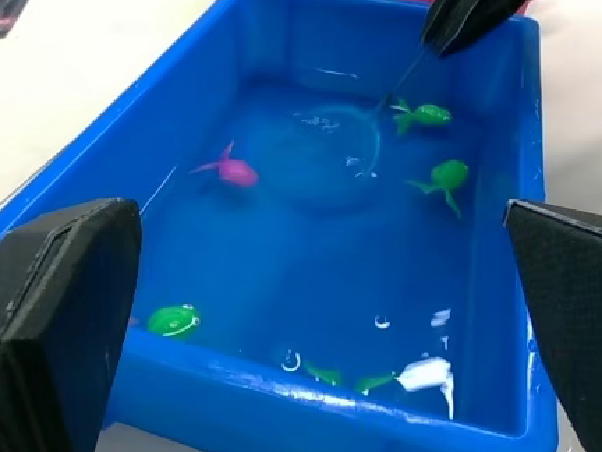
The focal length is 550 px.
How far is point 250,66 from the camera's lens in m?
0.38

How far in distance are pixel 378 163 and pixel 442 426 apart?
0.20 m

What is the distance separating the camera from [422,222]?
0.29 m

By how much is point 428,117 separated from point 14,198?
0.24 meters

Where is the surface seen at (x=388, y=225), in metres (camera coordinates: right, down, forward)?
(0.046, 0.000, 0.289)

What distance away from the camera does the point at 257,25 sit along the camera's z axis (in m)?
0.36

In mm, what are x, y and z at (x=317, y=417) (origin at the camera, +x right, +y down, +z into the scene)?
(5, 54, 154)

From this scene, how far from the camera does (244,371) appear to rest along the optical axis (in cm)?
15.6

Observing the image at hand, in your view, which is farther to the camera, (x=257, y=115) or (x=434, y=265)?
(x=257, y=115)

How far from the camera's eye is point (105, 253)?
0.07 m

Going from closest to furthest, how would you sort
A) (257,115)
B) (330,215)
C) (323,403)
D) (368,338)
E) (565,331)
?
1. (565,331)
2. (323,403)
3. (368,338)
4. (330,215)
5. (257,115)

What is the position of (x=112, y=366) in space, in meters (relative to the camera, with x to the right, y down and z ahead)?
(-0.028, 0.020, 0.078)

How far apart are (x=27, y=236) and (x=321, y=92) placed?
0.32 metres

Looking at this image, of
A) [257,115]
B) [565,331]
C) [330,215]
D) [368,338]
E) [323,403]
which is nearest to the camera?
[565,331]

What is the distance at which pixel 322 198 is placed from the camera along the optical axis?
0.30 m

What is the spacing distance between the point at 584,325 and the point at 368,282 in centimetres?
18.7

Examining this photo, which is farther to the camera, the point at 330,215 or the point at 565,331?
the point at 330,215

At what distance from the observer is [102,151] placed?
9.03 inches

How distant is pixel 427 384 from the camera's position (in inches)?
8.82

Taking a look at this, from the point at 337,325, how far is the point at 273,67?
0.20m

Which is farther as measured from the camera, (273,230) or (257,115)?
(257,115)

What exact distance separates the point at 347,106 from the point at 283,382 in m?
0.25

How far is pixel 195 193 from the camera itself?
30.1 cm
